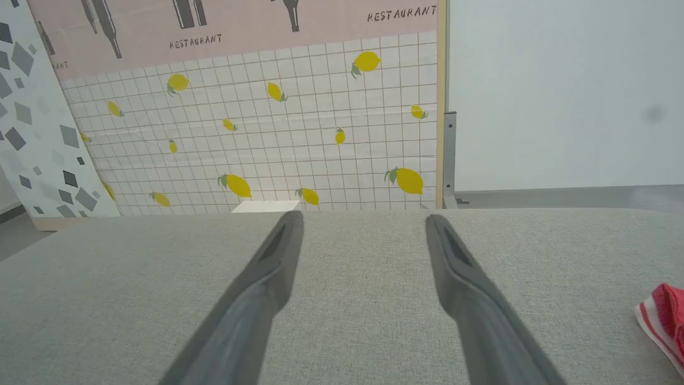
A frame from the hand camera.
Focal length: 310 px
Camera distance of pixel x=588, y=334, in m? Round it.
Roughly 0.23 meters
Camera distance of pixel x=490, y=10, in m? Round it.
Roughly 0.87 meters
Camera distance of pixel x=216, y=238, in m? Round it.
Roughly 0.45 meters
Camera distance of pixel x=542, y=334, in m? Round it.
Roughly 0.24 meters
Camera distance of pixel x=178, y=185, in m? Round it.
Roughly 1.15 meters
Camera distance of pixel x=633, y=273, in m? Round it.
Roughly 0.28 meters
